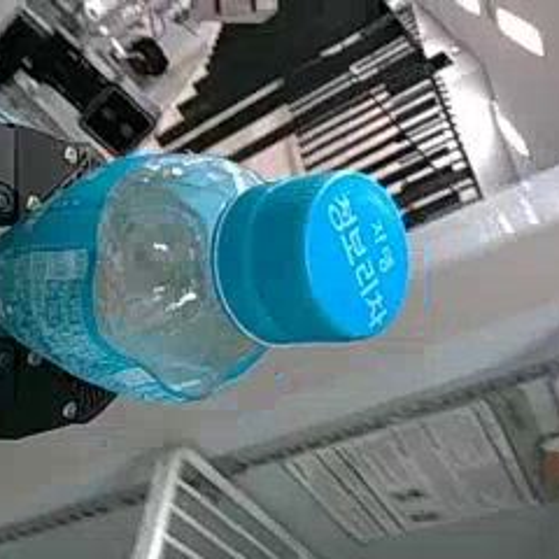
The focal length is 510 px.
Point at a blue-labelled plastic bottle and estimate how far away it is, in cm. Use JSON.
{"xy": [182, 264], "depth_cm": 10.2}
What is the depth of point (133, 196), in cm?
11.1
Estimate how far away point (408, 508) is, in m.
0.37
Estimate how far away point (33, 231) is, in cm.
11.9
